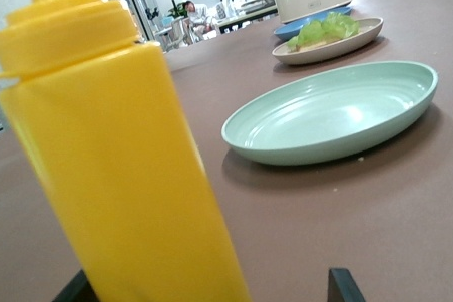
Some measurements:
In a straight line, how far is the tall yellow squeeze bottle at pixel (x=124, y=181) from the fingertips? 8.2 cm.
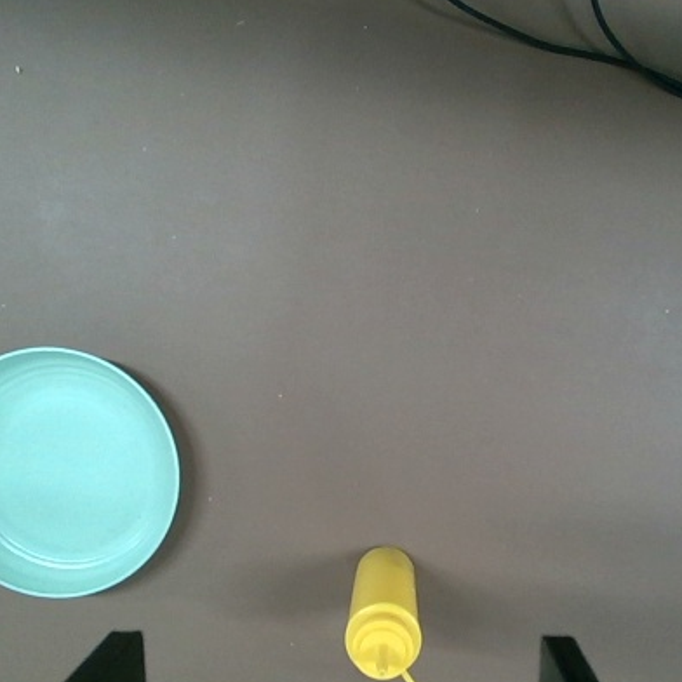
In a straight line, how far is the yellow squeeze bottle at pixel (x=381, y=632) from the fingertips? 26.0 cm.
